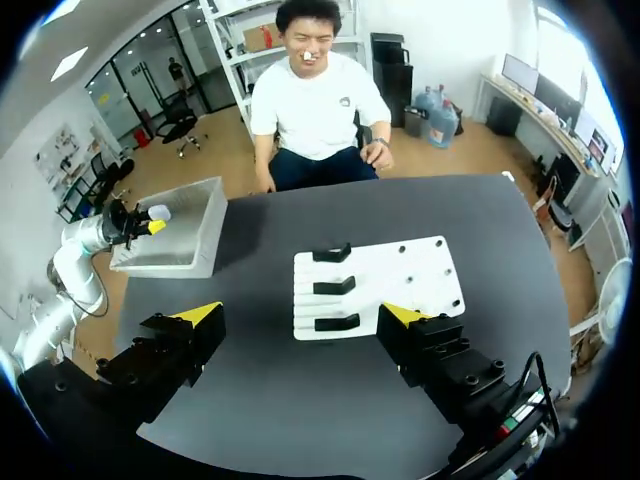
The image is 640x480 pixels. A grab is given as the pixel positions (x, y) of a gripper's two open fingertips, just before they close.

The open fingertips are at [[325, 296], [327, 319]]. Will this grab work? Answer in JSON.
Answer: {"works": false, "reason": "finger_hits_object"}

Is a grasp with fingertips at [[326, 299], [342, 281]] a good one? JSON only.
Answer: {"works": false, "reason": "finger_hits_object"}

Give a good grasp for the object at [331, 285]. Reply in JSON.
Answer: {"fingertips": [[333, 279], [335, 302]]}

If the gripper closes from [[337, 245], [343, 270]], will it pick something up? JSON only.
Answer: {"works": true}

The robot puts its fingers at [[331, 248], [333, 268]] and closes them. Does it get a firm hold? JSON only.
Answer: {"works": true}

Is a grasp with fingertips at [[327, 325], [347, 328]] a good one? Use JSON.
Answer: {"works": false, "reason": "too_narrow"}

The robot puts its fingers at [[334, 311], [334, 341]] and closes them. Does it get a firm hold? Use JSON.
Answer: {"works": true}

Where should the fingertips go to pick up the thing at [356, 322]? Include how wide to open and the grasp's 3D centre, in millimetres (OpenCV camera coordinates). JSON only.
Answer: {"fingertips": [[336, 313], [338, 338]], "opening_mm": 41, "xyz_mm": [46, 146, 308]}

